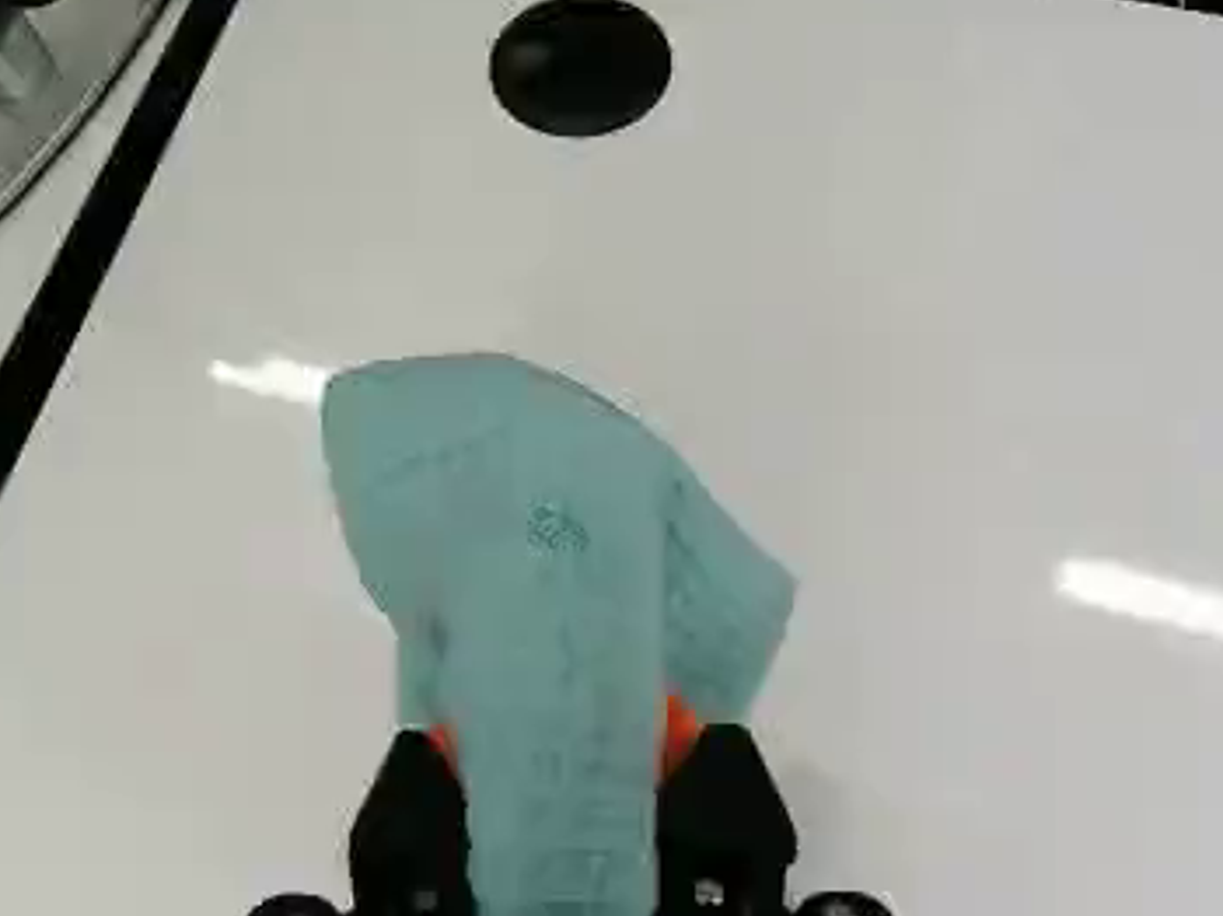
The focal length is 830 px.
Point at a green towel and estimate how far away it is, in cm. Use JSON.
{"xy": [564, 582], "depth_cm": 12.5}
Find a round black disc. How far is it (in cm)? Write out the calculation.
Pixel: (578, 64)
Edges: (490, 64), (669, 64)
Span in pixels = 669 - 490 = 179 px
Physical span ~ 8.8 cm
Distance from the camera = focal length * physical span / span in pixels = 830 * 8.8 / 179 = 40.8 cm
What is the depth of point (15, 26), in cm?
44.6
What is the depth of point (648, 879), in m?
0.11
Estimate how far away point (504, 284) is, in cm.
37.5
